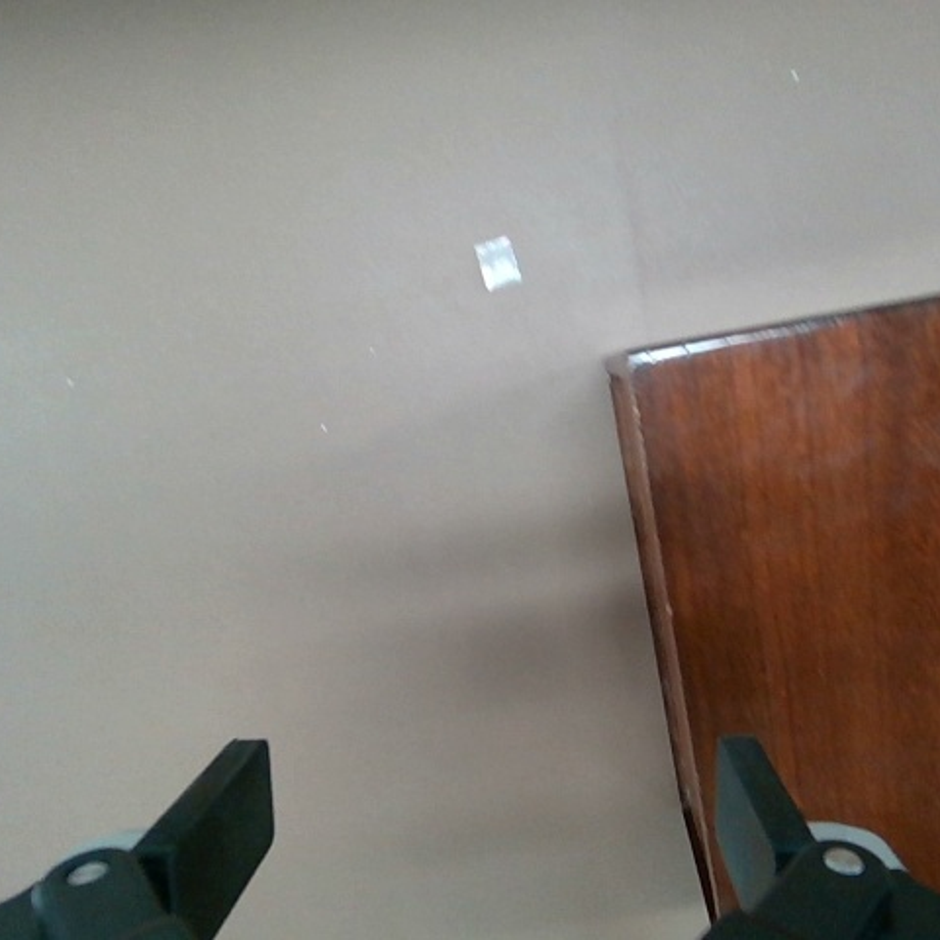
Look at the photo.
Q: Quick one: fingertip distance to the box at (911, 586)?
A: 9.2 inches
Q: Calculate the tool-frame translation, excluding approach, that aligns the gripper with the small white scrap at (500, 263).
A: left by 0.8 inches / up by 7.0 inches
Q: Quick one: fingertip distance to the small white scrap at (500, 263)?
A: 16.1 inches
